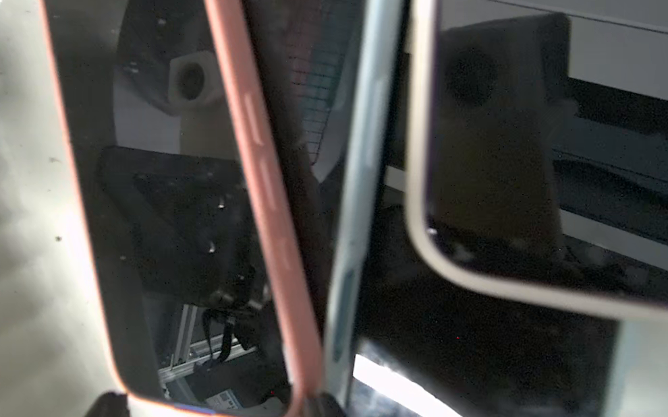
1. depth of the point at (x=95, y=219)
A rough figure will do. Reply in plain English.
Along the camera's viewing axis, the point at (x=95, y=219) is 13 cm out.
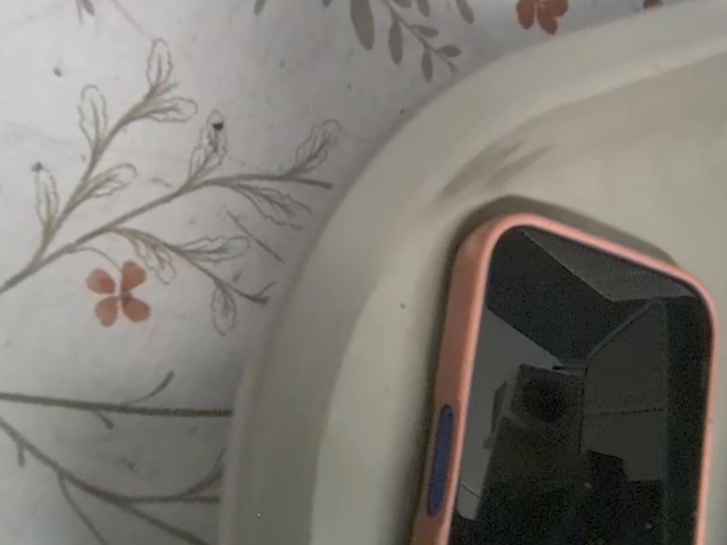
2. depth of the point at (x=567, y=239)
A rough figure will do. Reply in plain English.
Along the camera's viewing axis, the point at (x=567, y=239) is 14 cm out.
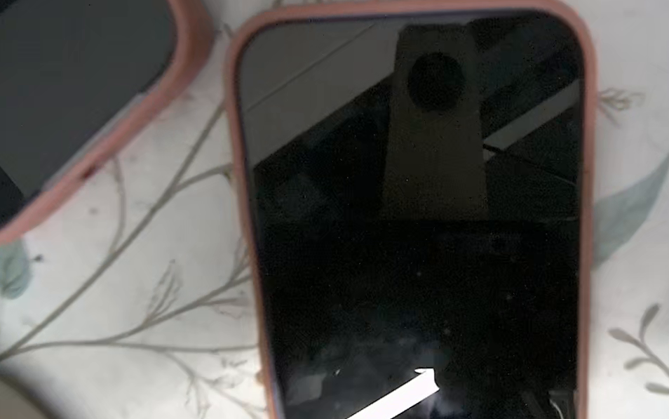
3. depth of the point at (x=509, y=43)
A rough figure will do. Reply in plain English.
Along the camera's viewing axis, the point at (x=509, y=43) is 9 cm out.
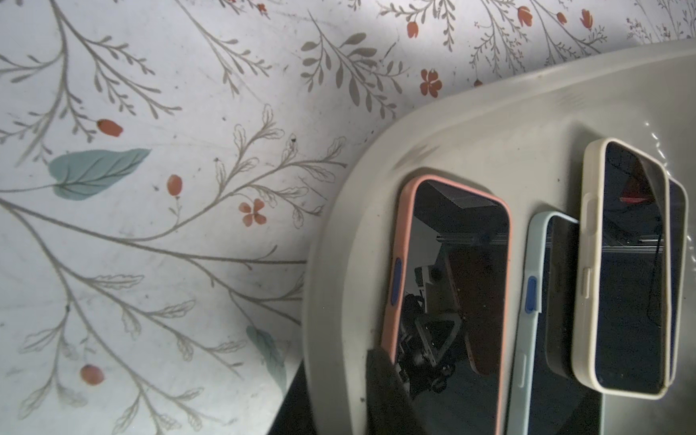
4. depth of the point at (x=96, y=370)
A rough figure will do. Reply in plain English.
Along the camera's viewing axis, the point at (x=96, y=370) is 10 cm out.
